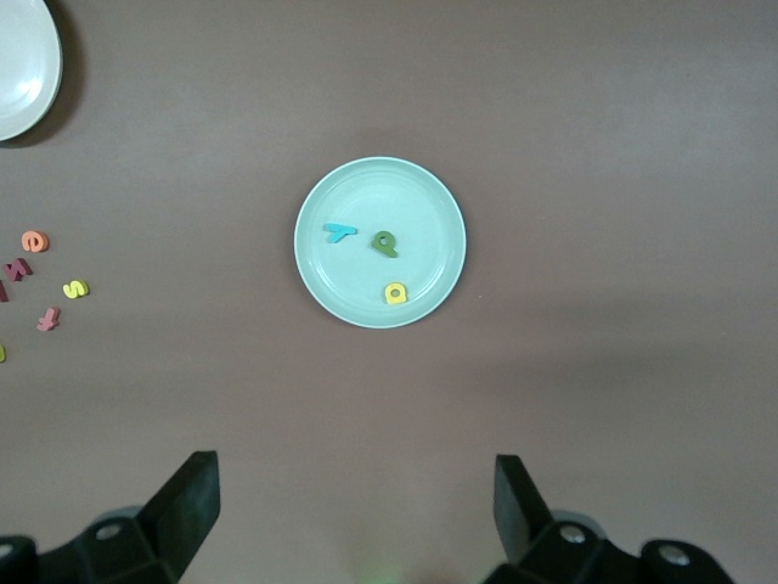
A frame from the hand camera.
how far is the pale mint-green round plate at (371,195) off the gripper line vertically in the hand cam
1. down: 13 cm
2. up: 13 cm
2.
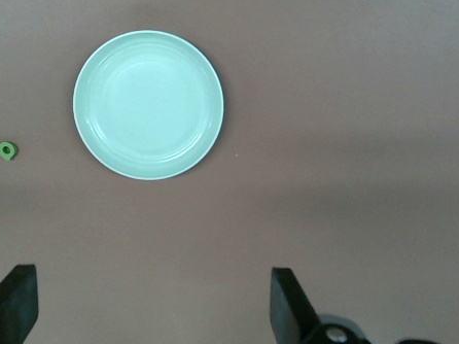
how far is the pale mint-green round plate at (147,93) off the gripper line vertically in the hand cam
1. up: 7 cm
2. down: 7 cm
1.
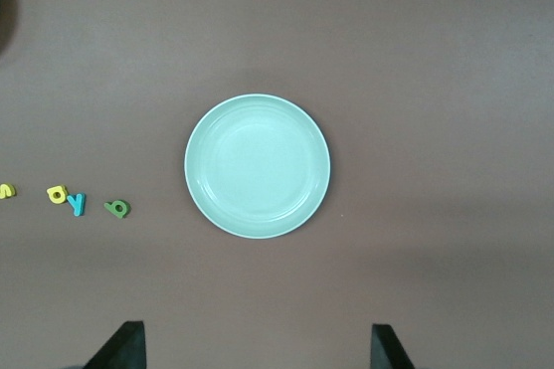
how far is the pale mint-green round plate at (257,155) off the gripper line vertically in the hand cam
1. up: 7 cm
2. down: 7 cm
1.
